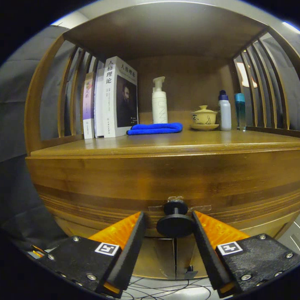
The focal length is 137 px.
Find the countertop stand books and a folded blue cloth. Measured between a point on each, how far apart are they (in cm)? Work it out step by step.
Countertop stand books: at (111, 97), depth: about 28.4 cm
Folded blue cloth: at (155, 128), depth: about 33.2 cm
Offset across the image: about 13.5 cm
Depth offset = 33.2 - 28.4 = 4.8 cm
Straight-line distance = sqrt(offset across the image^2 + depth offset^2) = sqrt(13.5^2 + 4.8^2) = 14.3 cm
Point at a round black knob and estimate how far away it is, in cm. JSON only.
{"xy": [175, 223], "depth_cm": 10.8}
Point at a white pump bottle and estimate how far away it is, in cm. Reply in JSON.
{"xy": [159, 101], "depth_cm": 35.9}
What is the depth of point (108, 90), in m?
0.28
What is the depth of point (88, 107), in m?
0.31
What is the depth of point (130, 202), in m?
0.14
